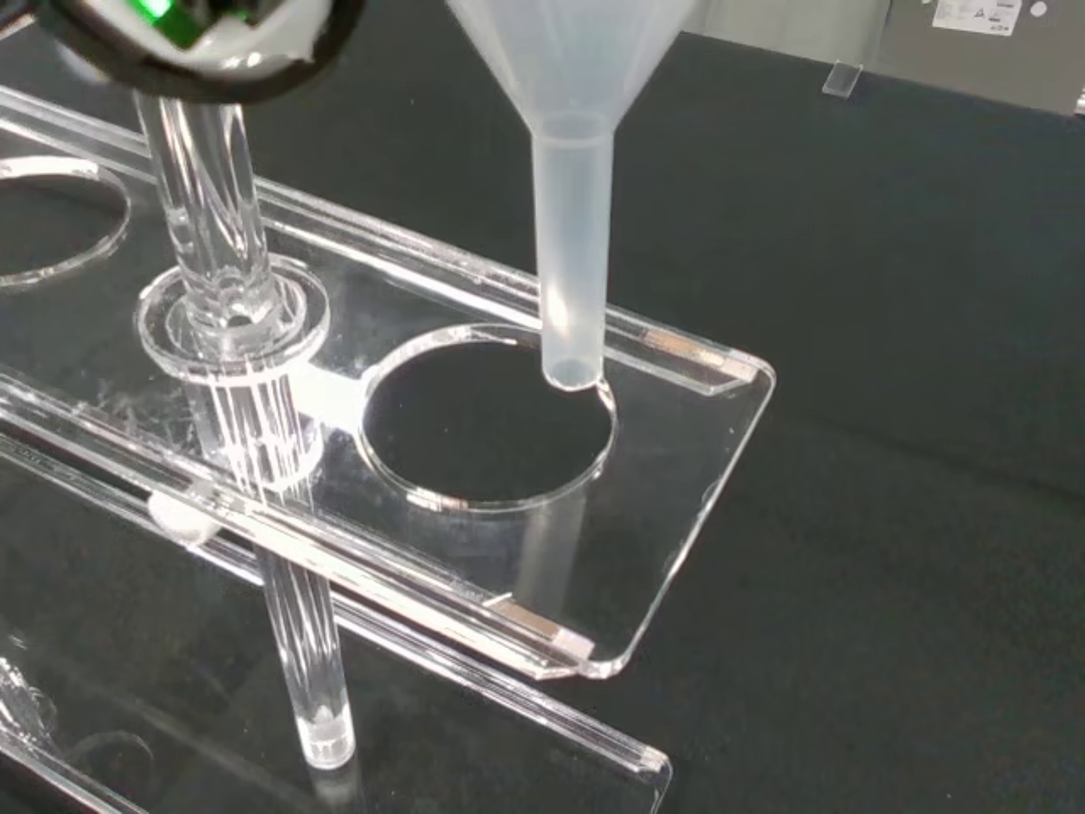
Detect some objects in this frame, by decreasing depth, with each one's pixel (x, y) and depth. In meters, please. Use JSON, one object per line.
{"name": "clear glass tube", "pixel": [200, 153], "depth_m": 0.179}
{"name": "clear acrylic rack", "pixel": [539, 536], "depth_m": 0.165}

